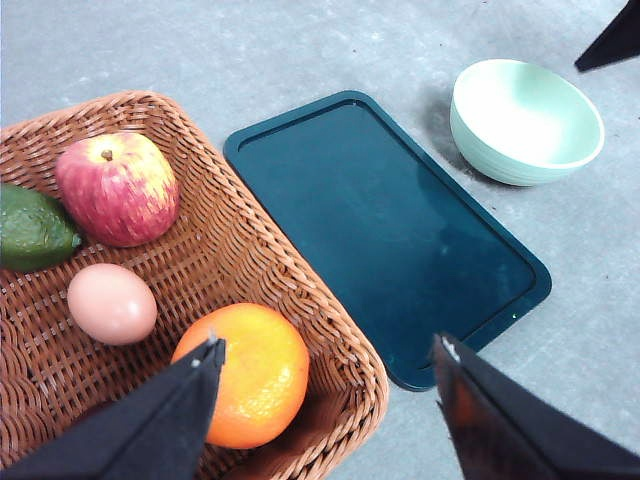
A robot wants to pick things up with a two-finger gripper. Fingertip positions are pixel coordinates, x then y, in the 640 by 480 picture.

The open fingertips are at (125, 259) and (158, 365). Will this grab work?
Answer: No

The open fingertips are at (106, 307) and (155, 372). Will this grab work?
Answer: No

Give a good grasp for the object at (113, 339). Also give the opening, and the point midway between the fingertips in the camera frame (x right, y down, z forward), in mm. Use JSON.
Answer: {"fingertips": [[66, 344], [168, 289]], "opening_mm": 66, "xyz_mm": [-137, 49, 293]}

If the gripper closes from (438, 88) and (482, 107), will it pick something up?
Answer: Yes

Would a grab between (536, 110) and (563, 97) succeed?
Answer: Yes

